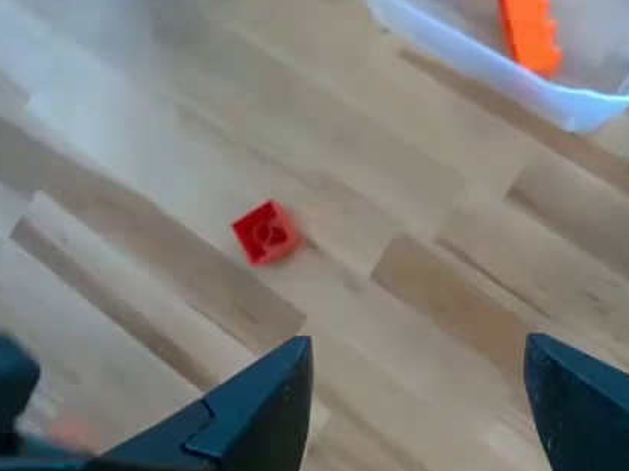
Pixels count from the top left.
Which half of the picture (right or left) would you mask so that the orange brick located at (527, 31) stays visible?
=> left
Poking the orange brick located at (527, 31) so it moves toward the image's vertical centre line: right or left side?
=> right
